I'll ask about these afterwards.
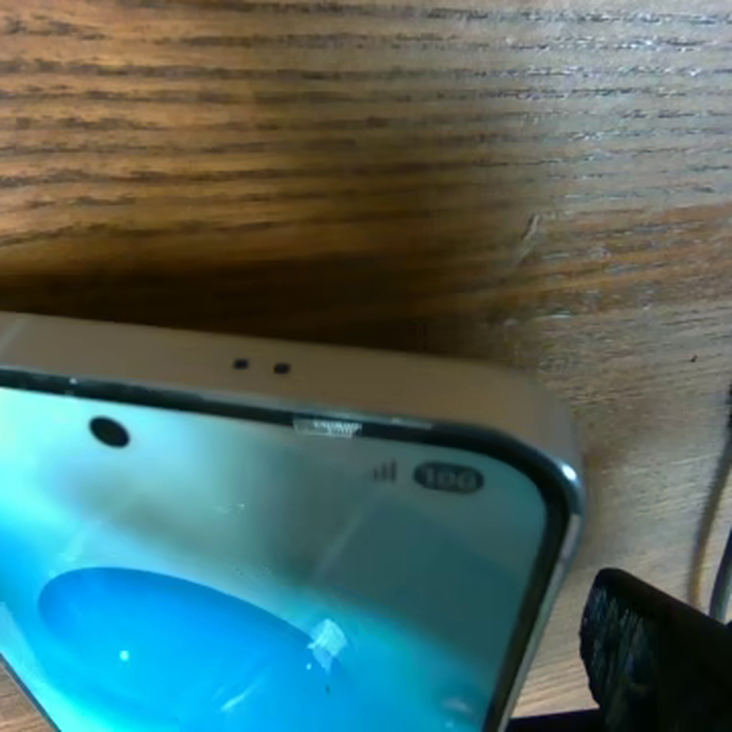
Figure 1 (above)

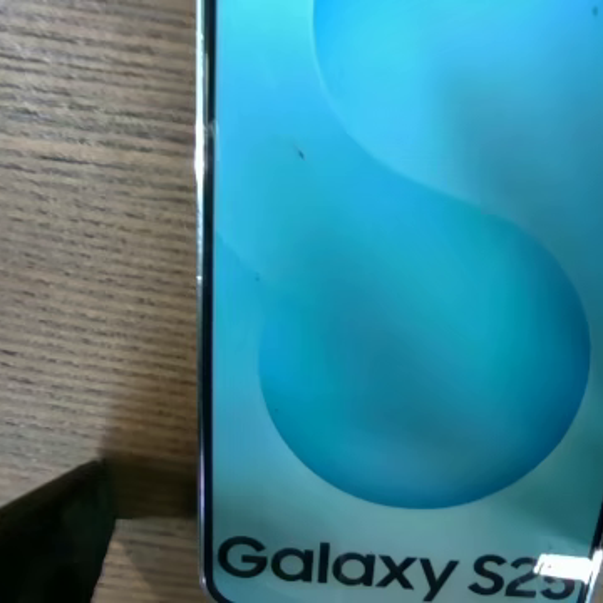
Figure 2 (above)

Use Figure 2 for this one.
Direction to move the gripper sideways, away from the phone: left.
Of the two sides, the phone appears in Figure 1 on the left.
